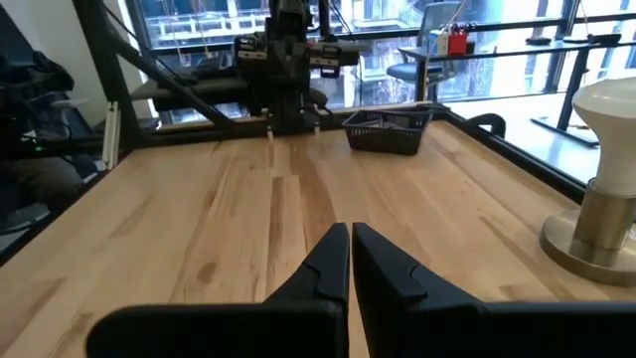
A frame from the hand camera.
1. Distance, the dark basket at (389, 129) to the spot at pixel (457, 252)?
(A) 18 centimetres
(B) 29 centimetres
(B) 29 centimetres
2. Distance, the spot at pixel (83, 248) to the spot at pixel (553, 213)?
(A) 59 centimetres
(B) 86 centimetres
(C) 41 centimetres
(A) 59 centimetres
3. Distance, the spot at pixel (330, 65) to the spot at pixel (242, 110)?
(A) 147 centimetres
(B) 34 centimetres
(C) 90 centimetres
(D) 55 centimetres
(D) 55 centimetres
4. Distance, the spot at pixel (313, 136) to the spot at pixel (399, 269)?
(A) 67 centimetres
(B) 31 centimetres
(A) 67 centimetres
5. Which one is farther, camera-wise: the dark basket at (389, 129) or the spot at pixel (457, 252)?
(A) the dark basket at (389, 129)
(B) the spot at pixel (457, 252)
(A) the dark basket at (389, 129)
